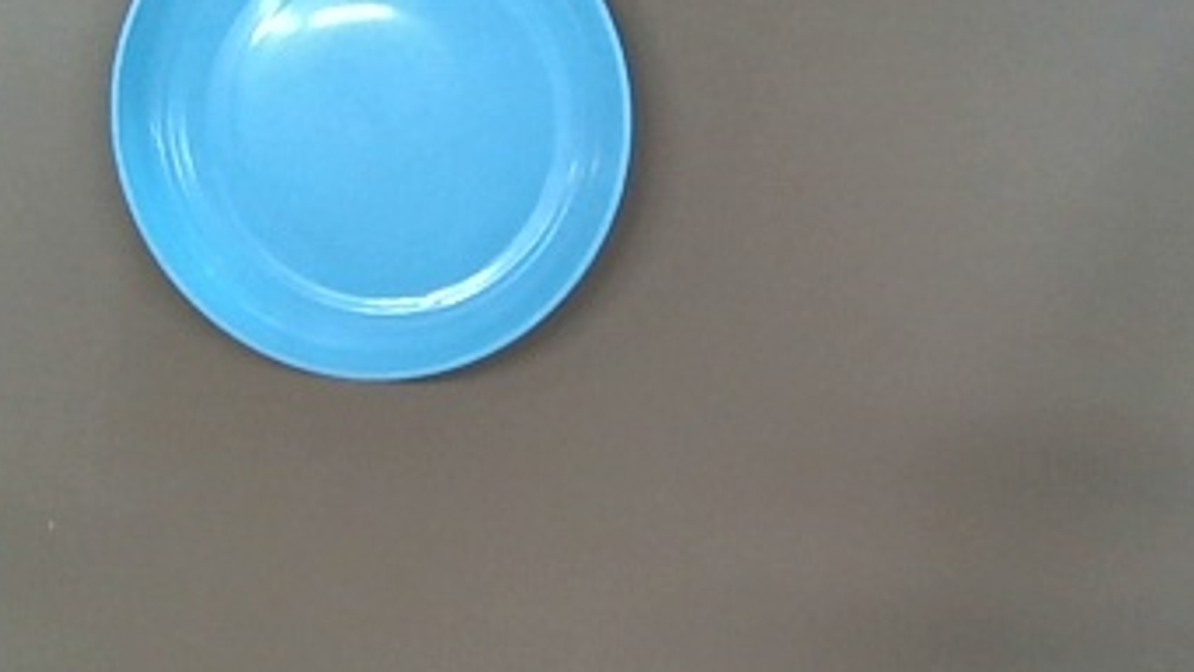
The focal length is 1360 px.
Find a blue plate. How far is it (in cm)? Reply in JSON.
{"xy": [369, 61], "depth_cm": 53.1}
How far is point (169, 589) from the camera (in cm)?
57.8
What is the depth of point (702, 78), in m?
0.533
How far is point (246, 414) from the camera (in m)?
0.563
